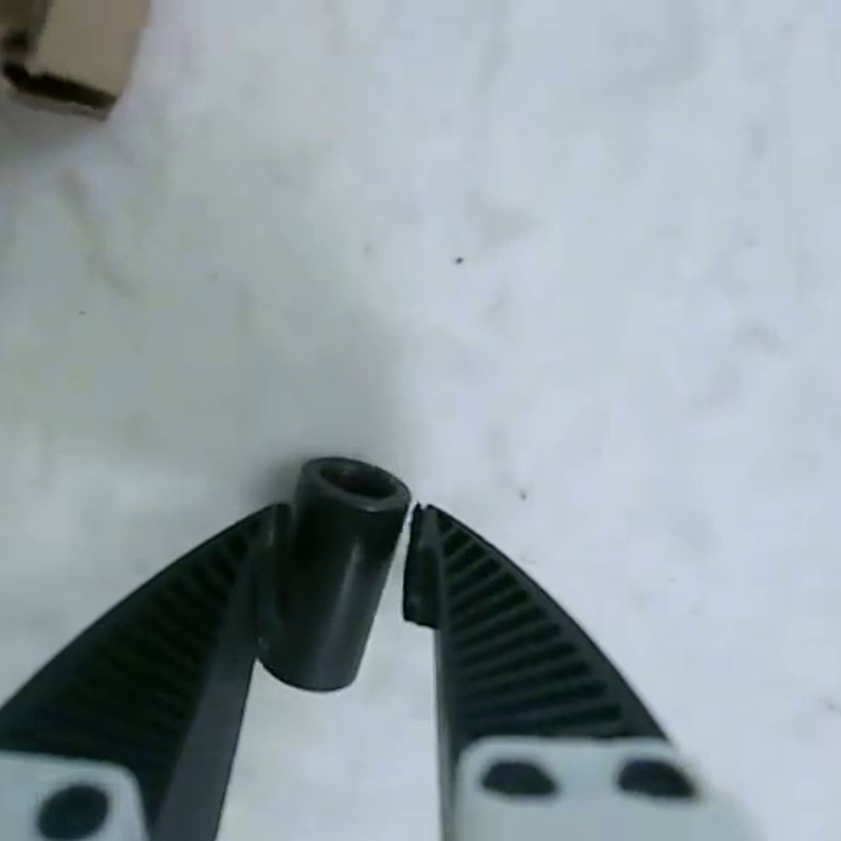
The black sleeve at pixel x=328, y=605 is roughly 1.8 cm across.
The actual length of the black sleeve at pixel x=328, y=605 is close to 3.7 cm.
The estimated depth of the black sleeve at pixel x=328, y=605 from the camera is 12.1 cm.
